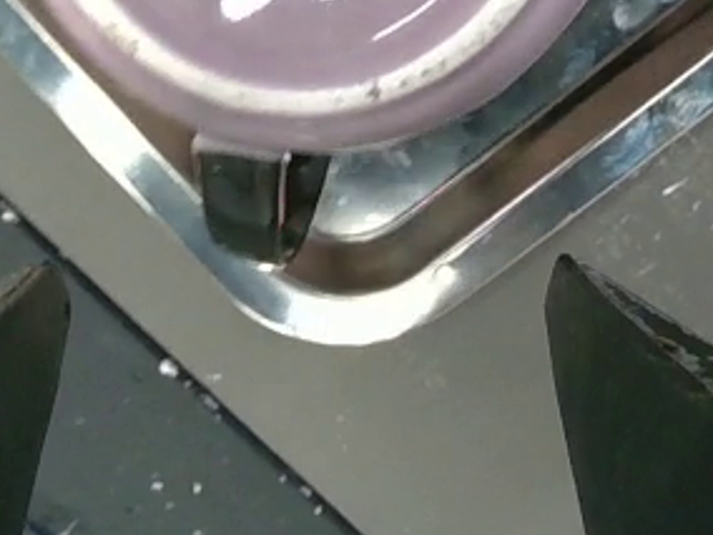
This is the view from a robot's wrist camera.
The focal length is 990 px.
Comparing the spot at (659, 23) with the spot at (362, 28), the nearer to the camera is the spot at (362, 28).
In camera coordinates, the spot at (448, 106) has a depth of 0.13 metres.
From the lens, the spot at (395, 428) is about 0.24 metres away.
